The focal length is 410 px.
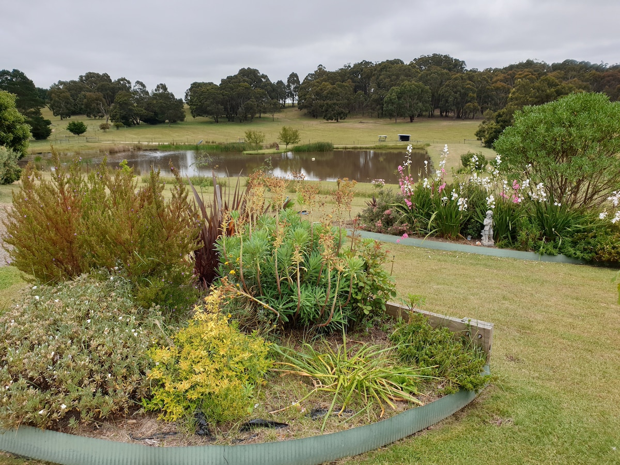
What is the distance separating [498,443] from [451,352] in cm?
71

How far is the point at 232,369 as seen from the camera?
9.50ft

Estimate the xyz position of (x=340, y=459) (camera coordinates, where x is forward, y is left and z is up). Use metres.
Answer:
(2.62, -0.20, -1.46)

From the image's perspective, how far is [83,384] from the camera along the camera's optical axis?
2678 millimetres

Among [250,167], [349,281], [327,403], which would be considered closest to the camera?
[327,403]

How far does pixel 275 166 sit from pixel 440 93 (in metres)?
55.6

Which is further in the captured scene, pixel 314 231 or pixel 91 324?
pixel 314 231

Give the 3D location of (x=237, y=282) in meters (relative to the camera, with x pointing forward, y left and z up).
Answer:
(3.84, 0.69, -0.47)

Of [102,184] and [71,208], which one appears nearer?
[71,208]

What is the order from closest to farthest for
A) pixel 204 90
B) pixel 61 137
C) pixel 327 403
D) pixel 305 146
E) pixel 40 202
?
pixel 327 403
pixel 40 202
pixel 305 146
pixel 61 137
pixel 204 90

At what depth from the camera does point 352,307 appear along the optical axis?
383 centimetres

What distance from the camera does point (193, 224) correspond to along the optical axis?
166 inches

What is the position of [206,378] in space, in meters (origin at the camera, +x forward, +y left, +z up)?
(2.63, 0.67, -0.95)

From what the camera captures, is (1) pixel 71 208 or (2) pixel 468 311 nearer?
(1) pixel 71 208

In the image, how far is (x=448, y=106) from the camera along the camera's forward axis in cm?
7725

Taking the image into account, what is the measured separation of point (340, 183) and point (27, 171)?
367cm

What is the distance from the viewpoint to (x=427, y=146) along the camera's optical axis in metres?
47.3

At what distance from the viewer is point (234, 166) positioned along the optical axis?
33094 millimetres

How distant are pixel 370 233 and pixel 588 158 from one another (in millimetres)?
4378

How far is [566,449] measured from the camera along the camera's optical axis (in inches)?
107

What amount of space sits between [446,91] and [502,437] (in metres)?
80.8

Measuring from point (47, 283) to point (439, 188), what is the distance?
24.0 ft

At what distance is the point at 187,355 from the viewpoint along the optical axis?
9.19ft
